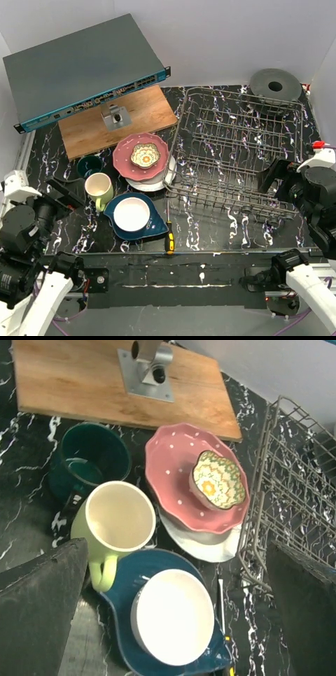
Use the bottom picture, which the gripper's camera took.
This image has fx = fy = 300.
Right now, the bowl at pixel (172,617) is 240 mm from the gripper tips.
